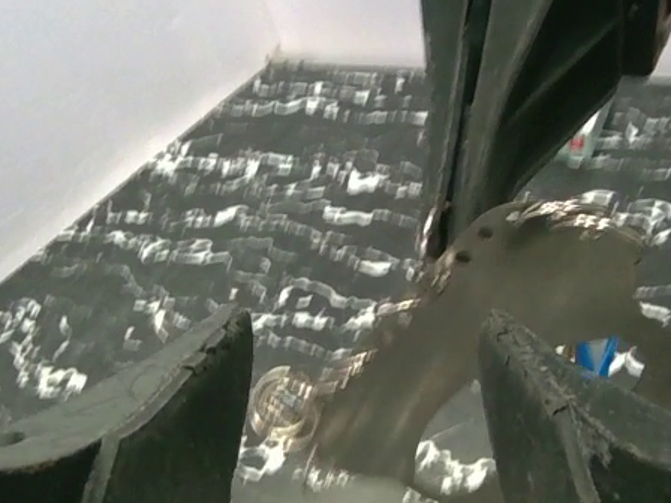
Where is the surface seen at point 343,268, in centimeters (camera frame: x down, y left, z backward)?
(1.4, -0.8, -54.1)

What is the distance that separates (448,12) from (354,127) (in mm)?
577

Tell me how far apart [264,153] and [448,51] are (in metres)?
0.585

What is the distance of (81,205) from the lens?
2.391 feet

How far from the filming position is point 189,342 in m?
0.118

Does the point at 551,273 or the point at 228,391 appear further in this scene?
the point at 551,273

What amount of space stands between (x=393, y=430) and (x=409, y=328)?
0.032 meters

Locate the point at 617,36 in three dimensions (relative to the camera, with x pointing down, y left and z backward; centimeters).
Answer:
(-6.0, -7.9, -17.4)

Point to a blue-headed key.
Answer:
(598,355)

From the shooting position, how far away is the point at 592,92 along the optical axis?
7.20 inches

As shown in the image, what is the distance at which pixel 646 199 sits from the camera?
1.684 ft

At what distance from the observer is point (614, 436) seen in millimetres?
72

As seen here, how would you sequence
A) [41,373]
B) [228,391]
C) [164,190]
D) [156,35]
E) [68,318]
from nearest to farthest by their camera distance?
[228,391], [41,373], [68,318], [164,190], [156,35]

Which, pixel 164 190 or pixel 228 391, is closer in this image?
pixel 228 391

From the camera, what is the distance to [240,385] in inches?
5.44

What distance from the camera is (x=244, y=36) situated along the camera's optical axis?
90.7 cm

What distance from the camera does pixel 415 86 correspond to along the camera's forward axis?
2.525 ft

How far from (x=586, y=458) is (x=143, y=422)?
0.177 feet
